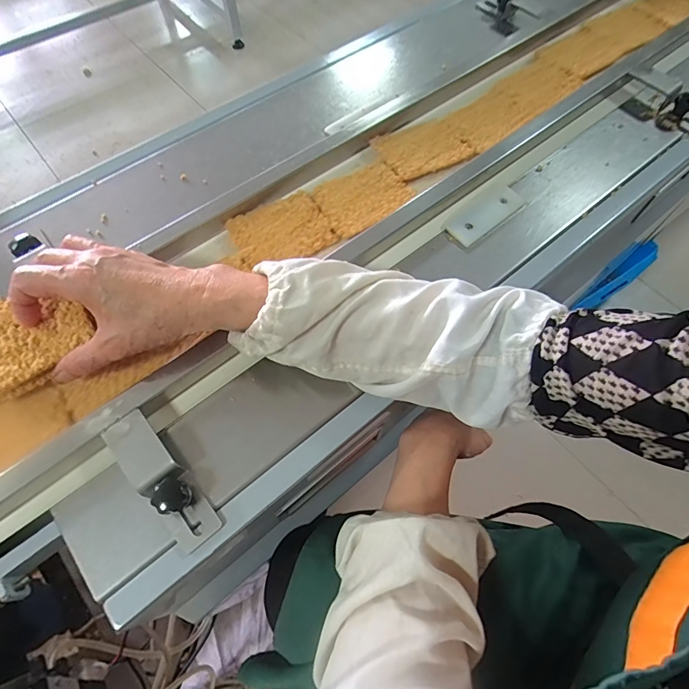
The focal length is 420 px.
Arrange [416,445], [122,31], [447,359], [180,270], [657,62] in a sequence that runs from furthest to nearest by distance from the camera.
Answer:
[122,31], [657,62], [416,445], [180,270], [447,359]

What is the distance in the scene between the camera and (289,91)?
0.497m

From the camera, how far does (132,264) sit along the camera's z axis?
296mm

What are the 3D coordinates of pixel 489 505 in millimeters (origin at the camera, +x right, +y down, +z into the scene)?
(338, 376, 984)

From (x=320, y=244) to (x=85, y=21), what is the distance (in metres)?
2.249

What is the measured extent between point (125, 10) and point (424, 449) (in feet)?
7.721

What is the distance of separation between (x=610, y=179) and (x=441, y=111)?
188 millimetres

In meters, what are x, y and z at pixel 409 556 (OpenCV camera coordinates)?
(0.041, 0.134, 0.265)

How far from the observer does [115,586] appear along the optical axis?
0.279 meters

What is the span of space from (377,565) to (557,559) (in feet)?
0.576

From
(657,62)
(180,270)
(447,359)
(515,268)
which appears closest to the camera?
(447,359)

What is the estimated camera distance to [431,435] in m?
0.349

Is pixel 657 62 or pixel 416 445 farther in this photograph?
pixel 657 62

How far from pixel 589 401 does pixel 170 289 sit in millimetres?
273

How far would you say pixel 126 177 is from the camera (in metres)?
0.438

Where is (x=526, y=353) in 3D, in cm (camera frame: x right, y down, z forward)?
(11.6, 0.6, 26.8)

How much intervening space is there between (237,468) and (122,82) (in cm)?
190.0

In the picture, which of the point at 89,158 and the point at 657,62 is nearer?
the point at 657,62

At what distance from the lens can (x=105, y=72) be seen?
166.2cm

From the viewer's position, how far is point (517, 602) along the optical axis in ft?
1.135

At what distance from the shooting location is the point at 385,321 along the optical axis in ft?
0.947

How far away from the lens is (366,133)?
44.0 centimetres

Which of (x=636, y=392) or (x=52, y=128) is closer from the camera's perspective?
(x=636, y=392)
